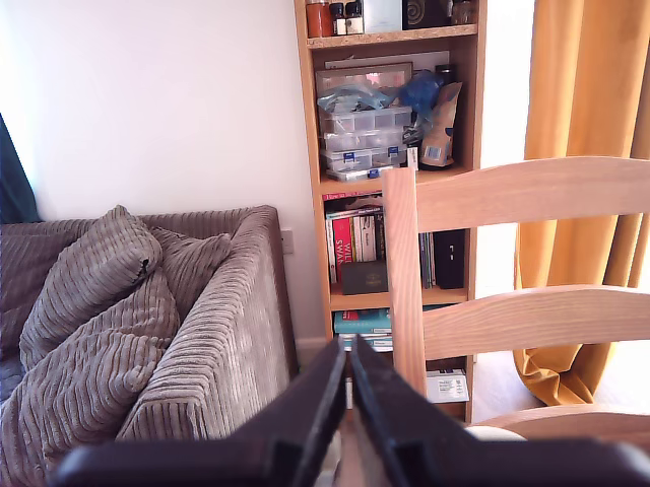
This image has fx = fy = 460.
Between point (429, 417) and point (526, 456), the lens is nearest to point (526, 456).
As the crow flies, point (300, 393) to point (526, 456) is 51 mm.
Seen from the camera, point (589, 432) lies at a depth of 474 mm.
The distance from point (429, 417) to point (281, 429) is 27 mm.
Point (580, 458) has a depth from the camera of 54 mm.
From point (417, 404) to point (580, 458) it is 39 mm.
